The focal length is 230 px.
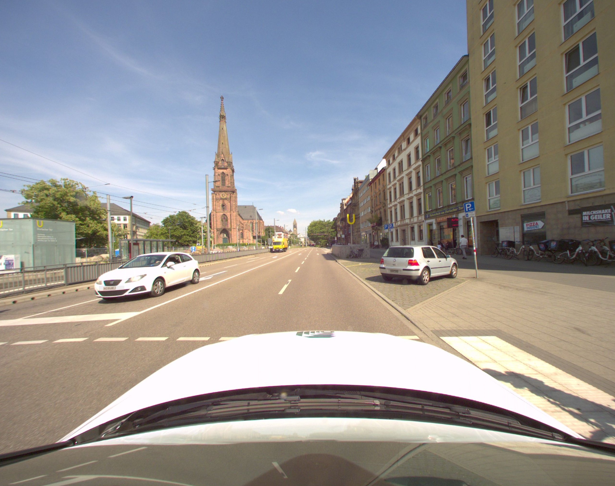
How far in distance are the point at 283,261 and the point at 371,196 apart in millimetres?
39184

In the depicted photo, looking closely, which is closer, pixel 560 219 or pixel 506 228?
pixel 560 219

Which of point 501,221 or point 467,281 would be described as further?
point 501,221

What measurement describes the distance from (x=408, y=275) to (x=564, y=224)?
455 inches

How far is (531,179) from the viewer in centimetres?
1435

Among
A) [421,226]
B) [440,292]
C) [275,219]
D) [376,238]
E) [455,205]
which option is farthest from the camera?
[275,219]

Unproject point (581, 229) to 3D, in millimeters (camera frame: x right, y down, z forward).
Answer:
(14043, -673, 11690)

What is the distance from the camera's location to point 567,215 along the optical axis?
12337 mm

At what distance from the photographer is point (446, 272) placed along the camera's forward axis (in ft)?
31.0

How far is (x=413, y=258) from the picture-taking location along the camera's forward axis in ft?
26.9

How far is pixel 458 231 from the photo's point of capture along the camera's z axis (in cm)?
2189

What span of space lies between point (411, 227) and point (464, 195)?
12.4 m

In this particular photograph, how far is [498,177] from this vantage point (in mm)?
16800

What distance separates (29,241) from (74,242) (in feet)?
10.8

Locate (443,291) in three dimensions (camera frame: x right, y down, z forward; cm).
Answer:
(408, 143, 690)

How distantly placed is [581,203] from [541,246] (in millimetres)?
2670

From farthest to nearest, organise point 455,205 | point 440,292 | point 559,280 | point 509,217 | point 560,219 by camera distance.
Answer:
point 455,205, point 509,217, point 560,219, point 559,280, point 440,292

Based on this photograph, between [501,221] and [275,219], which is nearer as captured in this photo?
[501,221]

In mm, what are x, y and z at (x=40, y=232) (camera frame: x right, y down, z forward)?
(-21045, -803, 18880)

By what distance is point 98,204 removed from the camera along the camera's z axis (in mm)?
65908

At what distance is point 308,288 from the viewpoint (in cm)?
809

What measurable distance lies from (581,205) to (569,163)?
2.37 meters

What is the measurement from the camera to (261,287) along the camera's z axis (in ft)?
27.9
